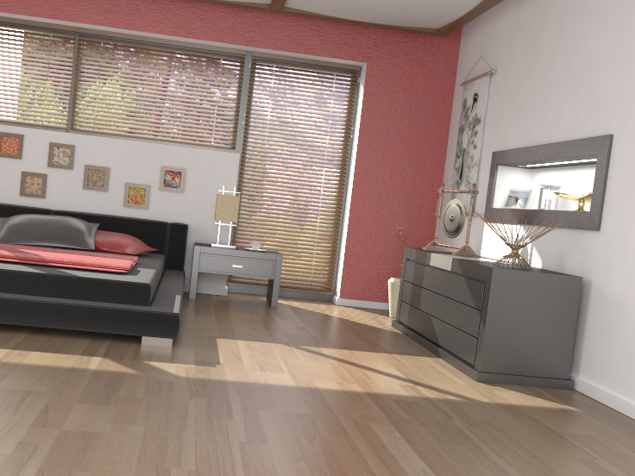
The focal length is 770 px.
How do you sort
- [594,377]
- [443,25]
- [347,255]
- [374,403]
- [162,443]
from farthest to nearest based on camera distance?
[347,255] > [443,25] > [594,377] > [374,403] > [162,443]

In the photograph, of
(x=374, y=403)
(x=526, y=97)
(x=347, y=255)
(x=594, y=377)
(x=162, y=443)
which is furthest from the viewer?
(x=347, y=255)

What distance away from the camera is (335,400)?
10.7 ft

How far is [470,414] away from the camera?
332 centimetres

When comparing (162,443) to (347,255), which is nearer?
(162,443)

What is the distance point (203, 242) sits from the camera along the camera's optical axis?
6.37 meters

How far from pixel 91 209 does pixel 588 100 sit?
3874mm

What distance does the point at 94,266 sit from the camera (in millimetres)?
4350

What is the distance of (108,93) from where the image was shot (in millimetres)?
6468

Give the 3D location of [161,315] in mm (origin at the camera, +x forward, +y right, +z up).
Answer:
(3933, -809, -401)

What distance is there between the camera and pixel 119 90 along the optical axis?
6480 millimetres

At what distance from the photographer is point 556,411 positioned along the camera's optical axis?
357 centimetres

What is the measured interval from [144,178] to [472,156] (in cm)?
265

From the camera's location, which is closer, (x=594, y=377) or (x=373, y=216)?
(x=594, y=377)

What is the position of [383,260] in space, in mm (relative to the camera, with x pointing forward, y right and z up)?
(6734, 577, -201)

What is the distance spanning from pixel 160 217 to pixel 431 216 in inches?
92.8

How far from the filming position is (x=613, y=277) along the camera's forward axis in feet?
13.0

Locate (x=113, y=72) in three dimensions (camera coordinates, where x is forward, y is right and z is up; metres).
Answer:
(6.51, -1.74, 1.42)

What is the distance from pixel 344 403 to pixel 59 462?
4.57 feet

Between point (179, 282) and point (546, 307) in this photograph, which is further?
point (179, 282)

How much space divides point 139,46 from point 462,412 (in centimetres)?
454

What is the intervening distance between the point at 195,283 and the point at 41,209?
4.46ft

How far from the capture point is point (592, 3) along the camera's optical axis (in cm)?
451
